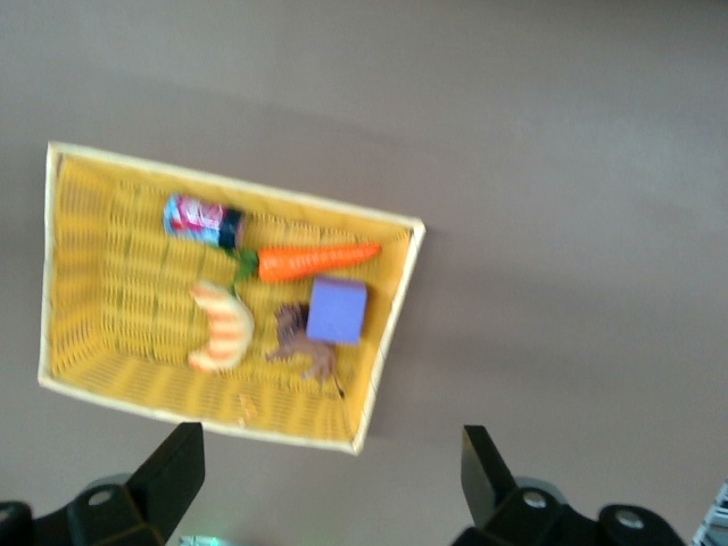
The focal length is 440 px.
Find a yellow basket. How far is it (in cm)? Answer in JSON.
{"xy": [122, 319], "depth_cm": 55.0}
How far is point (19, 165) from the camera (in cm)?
50.5
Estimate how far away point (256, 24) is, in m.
0.474
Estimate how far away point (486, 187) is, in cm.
51.9
